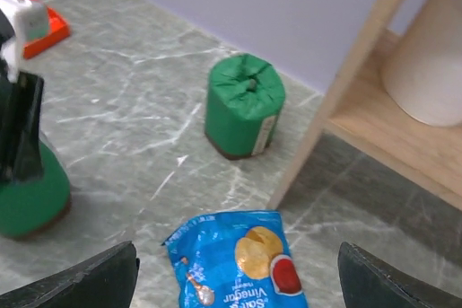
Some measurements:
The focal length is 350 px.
Measure longest side of the green-wrapped paper towel roll seen at (247,94). Round it.
Answer:
6in
the green-wrapped paper towel roll seen at (247,94), width
Round it.
Answer:
4in
the depth at the green-wrapped paper towel roll seen at (247,94)? Round it.
Answer:
19in
